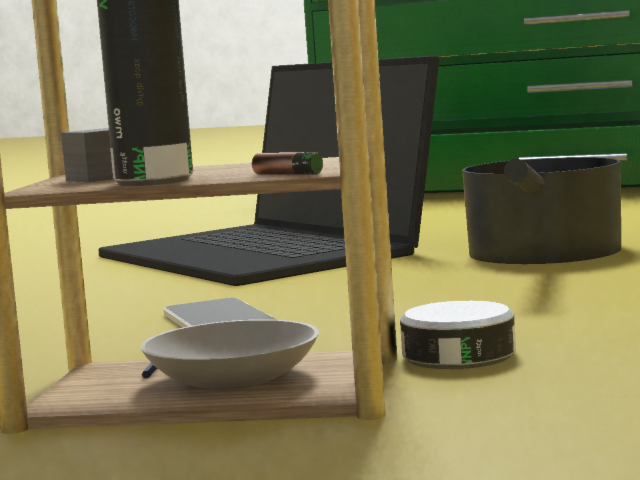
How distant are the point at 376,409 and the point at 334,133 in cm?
83.4

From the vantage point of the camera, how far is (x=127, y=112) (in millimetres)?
851

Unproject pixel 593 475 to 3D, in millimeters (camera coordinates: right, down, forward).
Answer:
(146, 125, 704)

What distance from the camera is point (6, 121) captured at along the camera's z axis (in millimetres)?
5009

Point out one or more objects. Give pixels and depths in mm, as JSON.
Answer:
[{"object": "pot", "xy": [544, 210], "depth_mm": 1363}, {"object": "cube", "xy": [87, 155], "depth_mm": 913}]

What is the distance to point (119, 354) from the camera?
3.558ft

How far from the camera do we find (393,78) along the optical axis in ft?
5.07

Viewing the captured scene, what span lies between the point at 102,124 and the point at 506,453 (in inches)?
167.02

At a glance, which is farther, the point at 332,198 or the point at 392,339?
the point at 332,198

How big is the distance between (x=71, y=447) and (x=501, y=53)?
1349 millimetres

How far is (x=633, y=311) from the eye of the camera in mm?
1108

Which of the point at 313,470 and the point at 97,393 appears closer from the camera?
the point at 313,470

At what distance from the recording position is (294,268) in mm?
1405

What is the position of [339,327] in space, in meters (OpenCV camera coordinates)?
(0.017, 0.075, 1.129)

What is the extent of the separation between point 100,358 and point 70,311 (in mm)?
77

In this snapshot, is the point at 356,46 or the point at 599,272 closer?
the point at 356,46

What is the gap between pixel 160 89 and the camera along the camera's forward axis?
85.0 cm

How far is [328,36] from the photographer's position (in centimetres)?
211.8
